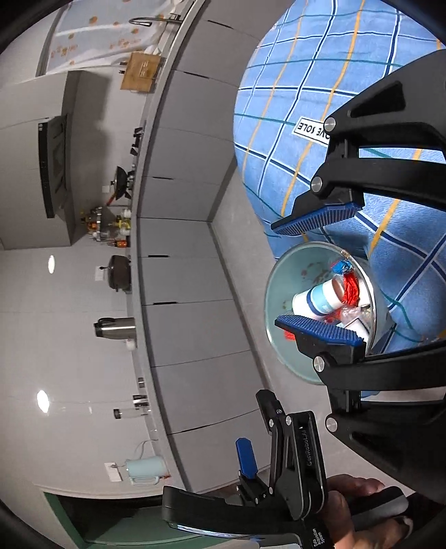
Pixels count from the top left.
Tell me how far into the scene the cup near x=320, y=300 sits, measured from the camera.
34.1 cm.
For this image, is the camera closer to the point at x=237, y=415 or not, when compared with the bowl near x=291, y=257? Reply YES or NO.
NO.
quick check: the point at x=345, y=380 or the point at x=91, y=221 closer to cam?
The point at x=345, y=380.
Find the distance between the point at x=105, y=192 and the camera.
187.2 cm.
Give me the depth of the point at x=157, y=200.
161.2 cm.
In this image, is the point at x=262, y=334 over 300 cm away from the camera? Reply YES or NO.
NO.
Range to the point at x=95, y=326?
106.4 cm.
